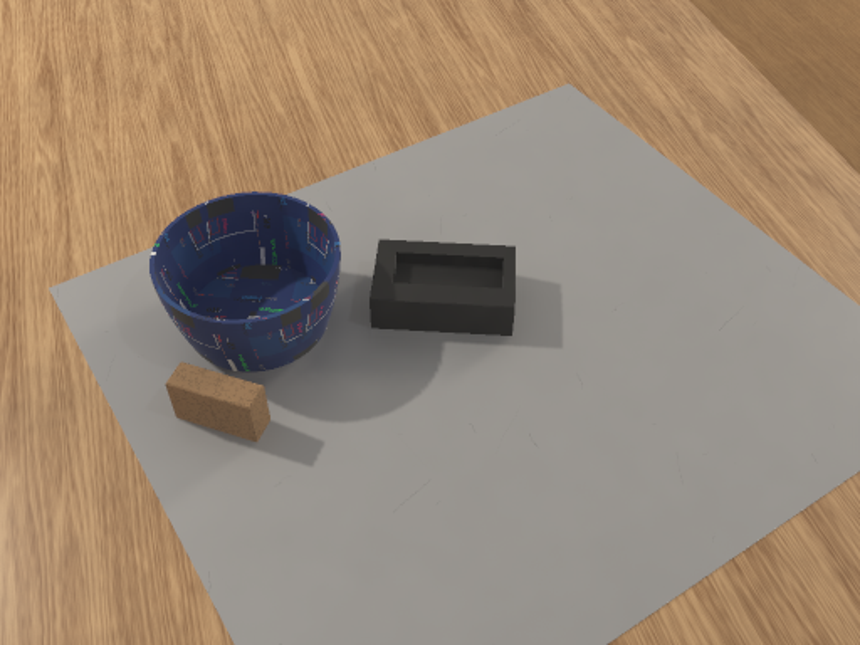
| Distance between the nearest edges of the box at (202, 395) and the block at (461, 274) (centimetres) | 9.3 centimetres |
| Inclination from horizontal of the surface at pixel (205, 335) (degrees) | 81 degrees |
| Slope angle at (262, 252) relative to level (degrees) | 75 degrees |
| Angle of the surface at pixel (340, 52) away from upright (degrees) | 90 degrees |
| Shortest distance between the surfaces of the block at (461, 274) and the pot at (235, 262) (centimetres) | 2.1 centimetres |
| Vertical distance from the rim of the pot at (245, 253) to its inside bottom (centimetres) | 5.4 centimetres |
